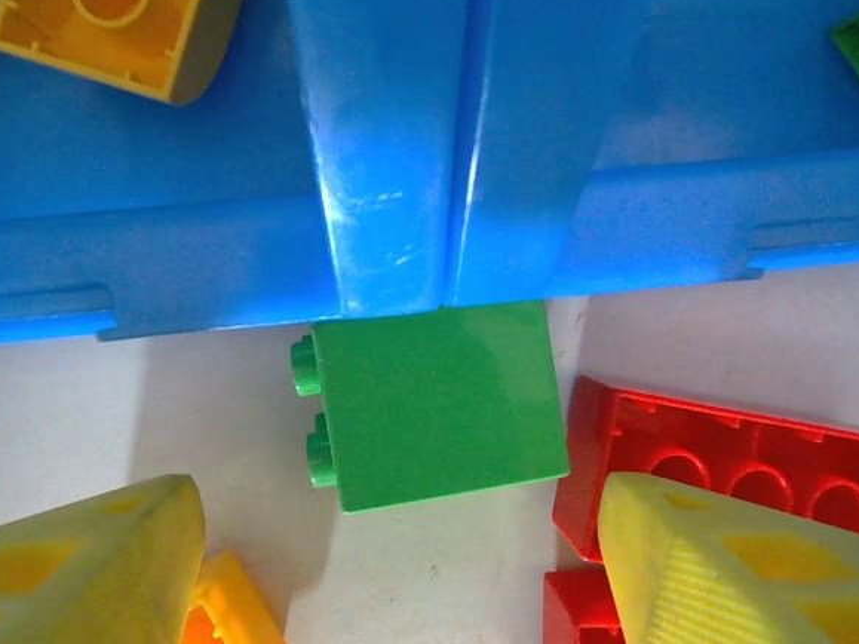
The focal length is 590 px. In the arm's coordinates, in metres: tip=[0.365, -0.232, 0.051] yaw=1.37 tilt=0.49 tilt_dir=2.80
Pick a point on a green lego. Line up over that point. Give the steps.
Green lego: at (441, 399)
Spot straight below the gripper: (400, 501)
Error right in the picture ≈ 0.007 m
Error up in the picture ≈ 0.016 m
Picture right, in the arm's axes = (cos(yaw), sin(yaw)) = (cos(1.37), sin(1.37)) = (0.199, 0.980)
Picture up, in the arm's axes = (-sin(yaw), cos(yaw)) = (-0.980, 0.199)
Move = error right × picture right + error up × picture up = 0.007 × (0.199, 0.980) + 0.016 × (-0.980, 0.199) = (-0.014, 0.010) m
Target = tip + move = (0.365, -0.232) + (-0.014, 0.010) = (0.351, -0.222) m
Distance to move = √((-0.014)² + 0.010²) = 0.017 m
Already lined up (within 0.02 m)? 0.017 < 0.02, so yes
